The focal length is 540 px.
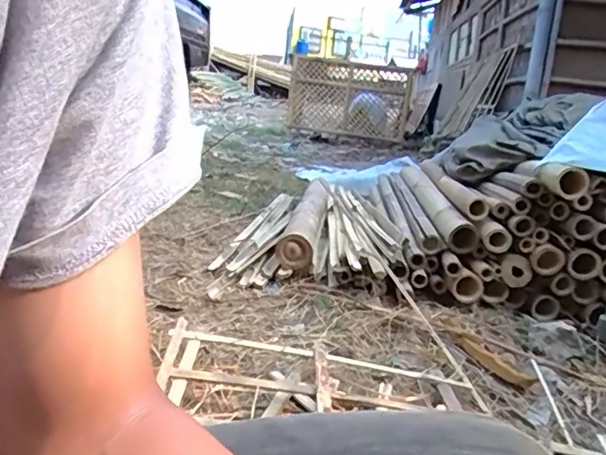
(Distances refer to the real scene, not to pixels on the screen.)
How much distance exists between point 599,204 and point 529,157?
0.765ft

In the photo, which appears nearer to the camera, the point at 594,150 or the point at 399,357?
the point at 399,357

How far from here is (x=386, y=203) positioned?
5.876 feet

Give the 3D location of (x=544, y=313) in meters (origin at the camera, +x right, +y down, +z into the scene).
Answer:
(0.572, 0.204, 1.273)

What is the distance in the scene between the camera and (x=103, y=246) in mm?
222

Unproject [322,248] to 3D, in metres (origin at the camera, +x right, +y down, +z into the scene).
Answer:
(0.056, 0.059, 1.534)

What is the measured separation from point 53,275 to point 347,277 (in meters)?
1.071

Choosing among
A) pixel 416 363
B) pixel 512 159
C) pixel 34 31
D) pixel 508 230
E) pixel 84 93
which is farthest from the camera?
pixel 512 159

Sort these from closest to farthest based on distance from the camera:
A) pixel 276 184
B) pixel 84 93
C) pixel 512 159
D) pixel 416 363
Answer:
pixel 84 93 < pixel 416 363 < pixel 512 159 < pixel 276 184

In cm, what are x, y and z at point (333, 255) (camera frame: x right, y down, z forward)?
(7.9, 7.2, 139.2)

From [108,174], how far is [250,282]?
1037 millimetres

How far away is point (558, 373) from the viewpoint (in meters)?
1.009

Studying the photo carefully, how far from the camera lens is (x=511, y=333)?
1160 mm

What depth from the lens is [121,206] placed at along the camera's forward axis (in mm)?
226

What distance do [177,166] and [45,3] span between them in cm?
8.6

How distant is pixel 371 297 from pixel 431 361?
0.769ft

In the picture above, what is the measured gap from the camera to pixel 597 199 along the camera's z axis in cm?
124.6

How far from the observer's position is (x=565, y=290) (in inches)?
50.14

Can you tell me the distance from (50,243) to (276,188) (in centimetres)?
224.8

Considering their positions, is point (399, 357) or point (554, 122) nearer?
point (399, 357)

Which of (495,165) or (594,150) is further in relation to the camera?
(495,165)

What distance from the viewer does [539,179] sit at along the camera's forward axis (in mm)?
1262

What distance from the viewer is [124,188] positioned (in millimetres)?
226
